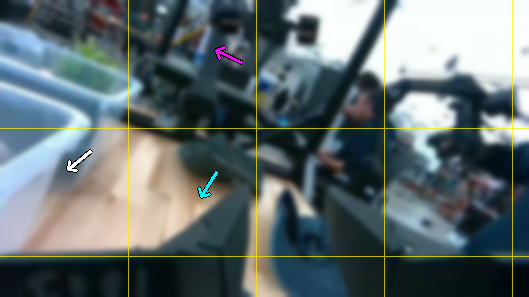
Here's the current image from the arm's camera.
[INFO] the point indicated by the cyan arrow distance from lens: 488 mm
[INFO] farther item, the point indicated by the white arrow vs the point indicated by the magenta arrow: the point indicated by the magenta arrow
